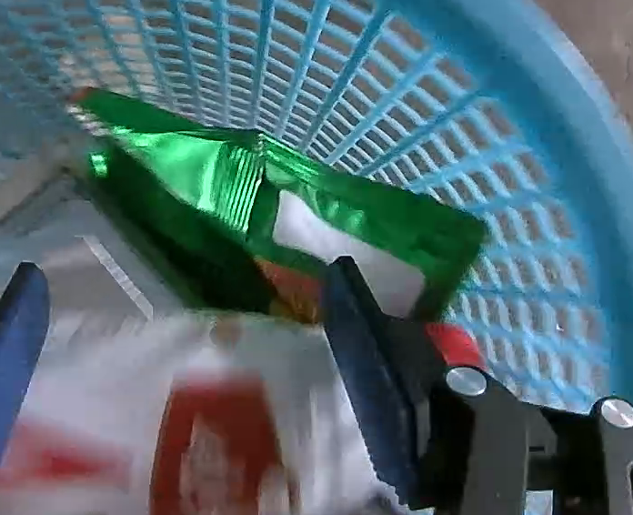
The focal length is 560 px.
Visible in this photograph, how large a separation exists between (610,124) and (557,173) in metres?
0.018

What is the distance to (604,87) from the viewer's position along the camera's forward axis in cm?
31.8

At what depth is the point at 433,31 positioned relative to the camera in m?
0.118

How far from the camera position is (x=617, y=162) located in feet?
0.338

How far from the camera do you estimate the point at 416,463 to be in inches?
3.09

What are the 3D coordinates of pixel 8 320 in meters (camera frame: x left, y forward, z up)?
(0.053, 0.089, -0.013)

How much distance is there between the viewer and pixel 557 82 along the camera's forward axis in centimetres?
10.7

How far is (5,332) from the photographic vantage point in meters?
0.086

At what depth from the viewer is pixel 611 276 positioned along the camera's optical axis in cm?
11.0

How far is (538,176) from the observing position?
125mm

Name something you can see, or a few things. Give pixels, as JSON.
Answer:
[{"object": "blue mesh basket", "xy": [596, 192]}]

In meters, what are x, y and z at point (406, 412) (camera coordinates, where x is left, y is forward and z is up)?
(-0.014, 0.084, -0.024)
